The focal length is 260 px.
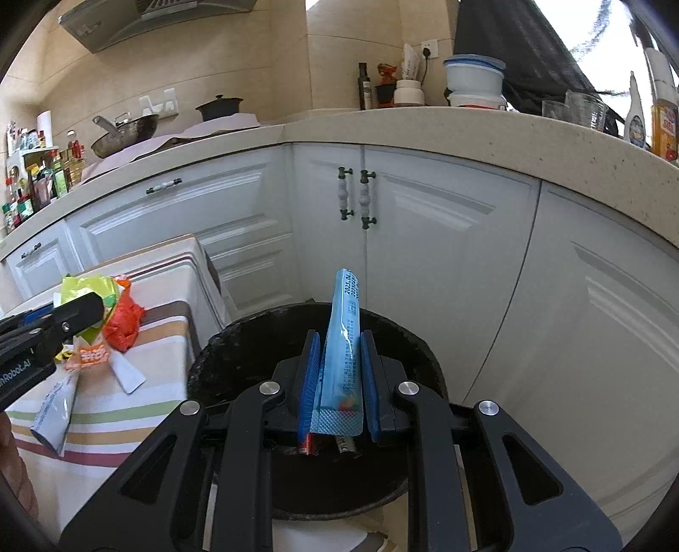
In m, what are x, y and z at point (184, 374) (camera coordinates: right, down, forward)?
(-0.126, 0.081, 0.172)

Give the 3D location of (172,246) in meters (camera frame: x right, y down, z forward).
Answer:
(-0.299, -0.049, 0.397)

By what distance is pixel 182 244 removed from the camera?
1.312 feet

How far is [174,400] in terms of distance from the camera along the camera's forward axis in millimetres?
147

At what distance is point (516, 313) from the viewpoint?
0.280 meters

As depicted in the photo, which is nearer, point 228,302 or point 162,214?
point 228,302

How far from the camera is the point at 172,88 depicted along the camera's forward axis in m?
0.764

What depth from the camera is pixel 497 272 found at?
11.64 inches

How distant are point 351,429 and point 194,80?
142.8 centimetres

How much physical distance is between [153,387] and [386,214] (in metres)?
0.441

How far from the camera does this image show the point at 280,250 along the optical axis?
0.922 meters

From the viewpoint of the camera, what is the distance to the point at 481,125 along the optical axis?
0.213 m

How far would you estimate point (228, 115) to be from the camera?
0.805 meters

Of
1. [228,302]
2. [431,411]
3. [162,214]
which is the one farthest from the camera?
[162,214]

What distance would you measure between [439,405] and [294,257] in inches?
36.30

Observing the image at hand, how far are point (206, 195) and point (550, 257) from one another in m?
0.830

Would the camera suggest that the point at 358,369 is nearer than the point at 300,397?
No
